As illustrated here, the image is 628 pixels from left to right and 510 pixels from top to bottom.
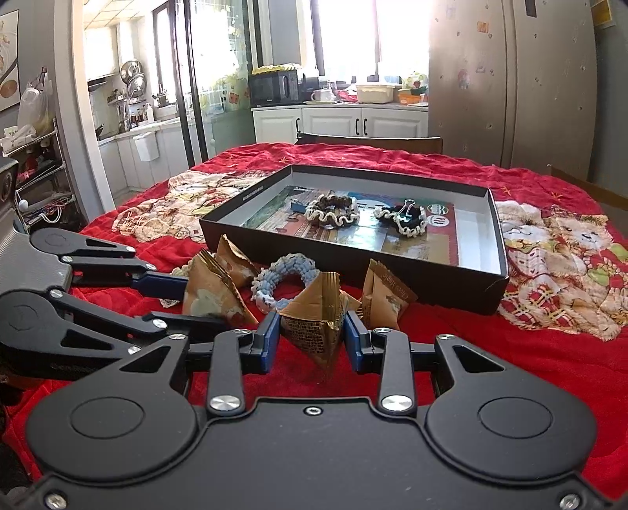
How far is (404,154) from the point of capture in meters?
0.612

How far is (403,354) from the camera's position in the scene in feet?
0.261

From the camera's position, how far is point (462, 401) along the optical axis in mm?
51

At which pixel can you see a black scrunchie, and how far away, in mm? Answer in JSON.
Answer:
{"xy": [404, 219], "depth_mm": 321}

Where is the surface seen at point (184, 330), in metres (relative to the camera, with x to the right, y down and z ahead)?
(-0.075, 0.049, 0.155)

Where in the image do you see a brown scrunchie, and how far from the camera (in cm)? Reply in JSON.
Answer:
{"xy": [334, 212], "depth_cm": 37.3}

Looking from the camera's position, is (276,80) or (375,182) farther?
(276,80)

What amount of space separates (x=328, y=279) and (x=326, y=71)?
251.0 centimetres

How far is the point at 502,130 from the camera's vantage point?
1.103 metres

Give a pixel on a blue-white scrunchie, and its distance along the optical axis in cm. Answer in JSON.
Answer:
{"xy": [283, 274], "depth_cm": 26.8}

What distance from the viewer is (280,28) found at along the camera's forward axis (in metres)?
1.999

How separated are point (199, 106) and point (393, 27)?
5.142 ft

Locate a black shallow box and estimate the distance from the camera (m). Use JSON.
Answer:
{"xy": [415, 278], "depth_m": 0.228}

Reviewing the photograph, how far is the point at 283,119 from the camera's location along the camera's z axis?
6.678 feet

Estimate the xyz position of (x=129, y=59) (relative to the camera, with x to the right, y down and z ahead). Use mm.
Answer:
(-2474, -2543, 2767)

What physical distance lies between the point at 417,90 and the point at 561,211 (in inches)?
64.93

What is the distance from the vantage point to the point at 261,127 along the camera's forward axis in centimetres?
216.7

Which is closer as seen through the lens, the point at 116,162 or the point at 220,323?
the point at 220,323

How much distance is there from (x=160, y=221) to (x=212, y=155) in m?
1.802

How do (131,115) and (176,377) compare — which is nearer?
(176,377)

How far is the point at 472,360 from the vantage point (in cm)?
7.4
